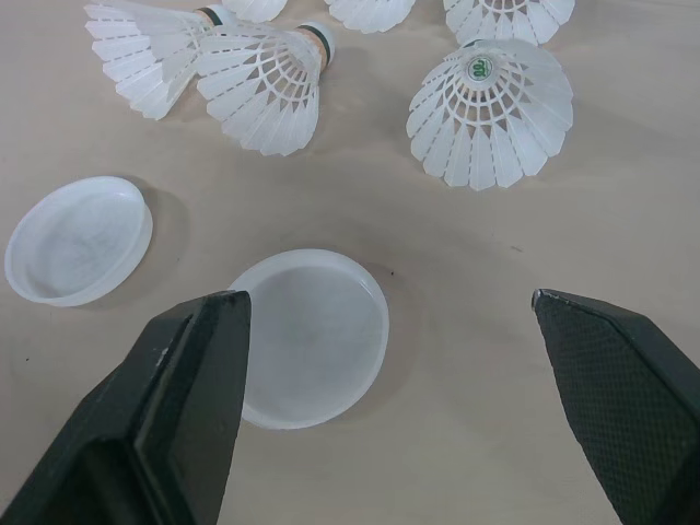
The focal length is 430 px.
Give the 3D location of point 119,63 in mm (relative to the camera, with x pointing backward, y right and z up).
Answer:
(-235, -129, 111)

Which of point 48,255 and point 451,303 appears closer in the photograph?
point 451,303

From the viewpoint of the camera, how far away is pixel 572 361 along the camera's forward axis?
85 mm

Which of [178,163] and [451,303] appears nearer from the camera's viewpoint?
[451,303]

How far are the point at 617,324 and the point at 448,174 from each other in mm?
120

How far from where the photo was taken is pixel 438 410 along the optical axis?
130 mm

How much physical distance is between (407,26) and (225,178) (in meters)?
0.14

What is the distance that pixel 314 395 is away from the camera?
0.455ft

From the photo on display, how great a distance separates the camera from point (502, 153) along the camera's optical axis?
0.18m

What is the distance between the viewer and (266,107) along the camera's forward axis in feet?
0.72

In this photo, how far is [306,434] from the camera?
0.13 metres

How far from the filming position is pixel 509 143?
6.94 inches

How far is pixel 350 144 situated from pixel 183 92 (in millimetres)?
108

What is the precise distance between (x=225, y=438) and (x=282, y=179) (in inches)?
5.45

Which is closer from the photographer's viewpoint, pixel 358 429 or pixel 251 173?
pixel 358 429

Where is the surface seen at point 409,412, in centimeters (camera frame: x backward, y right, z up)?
(-13.2, 1.8, -4.6)

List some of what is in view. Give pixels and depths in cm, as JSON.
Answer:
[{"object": "lids", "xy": [311, 335], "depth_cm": 15.0}]

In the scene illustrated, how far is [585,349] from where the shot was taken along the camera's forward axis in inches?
3.15
